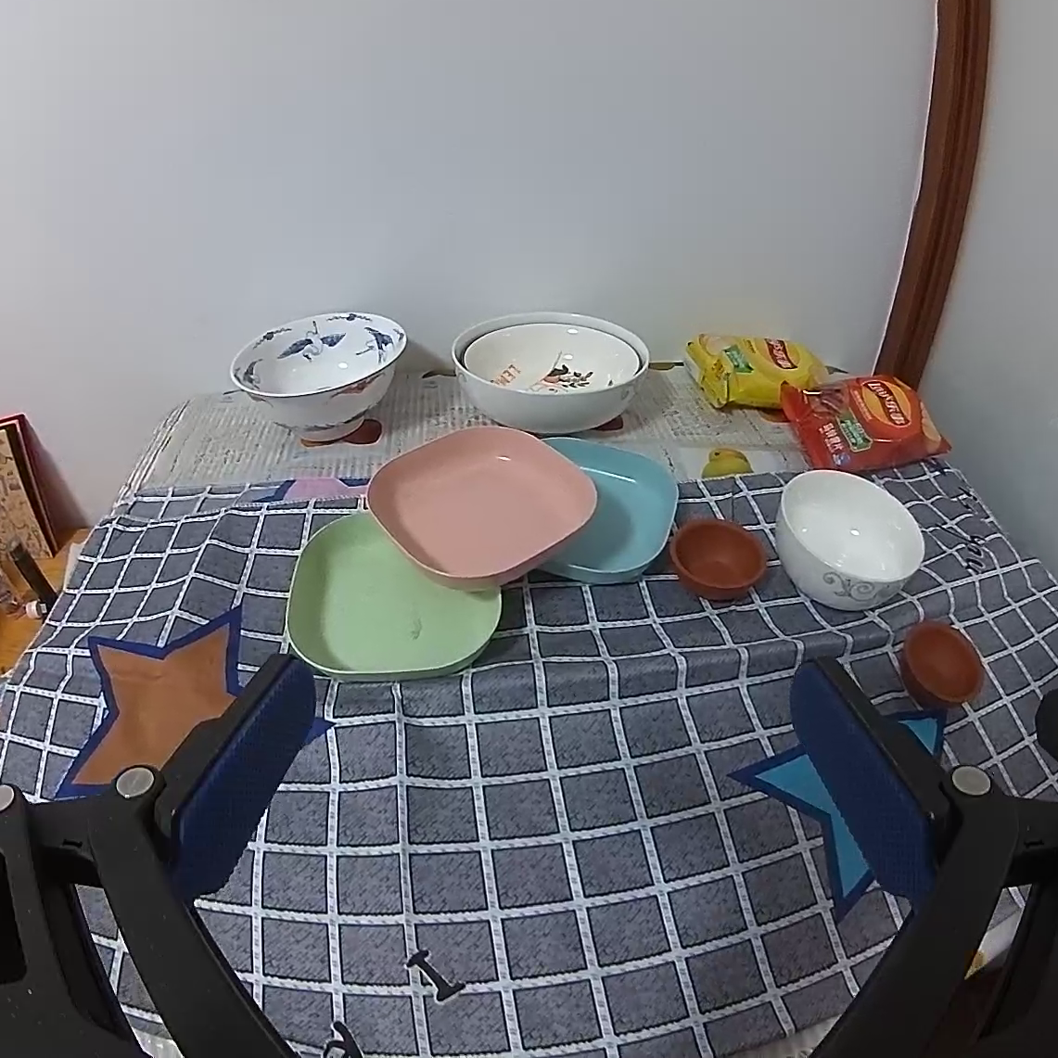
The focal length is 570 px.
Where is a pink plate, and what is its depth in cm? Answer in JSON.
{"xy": [482, 496], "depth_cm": 42.5}
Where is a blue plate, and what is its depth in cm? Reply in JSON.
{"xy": [620, 506], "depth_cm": 46.9}
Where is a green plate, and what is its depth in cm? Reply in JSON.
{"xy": [388, 605], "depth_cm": 38.4}
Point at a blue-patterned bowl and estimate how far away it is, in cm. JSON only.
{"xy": [319, 373], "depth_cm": 58.5}
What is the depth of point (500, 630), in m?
0.373
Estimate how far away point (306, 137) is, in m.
0.467
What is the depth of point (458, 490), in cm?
42.7
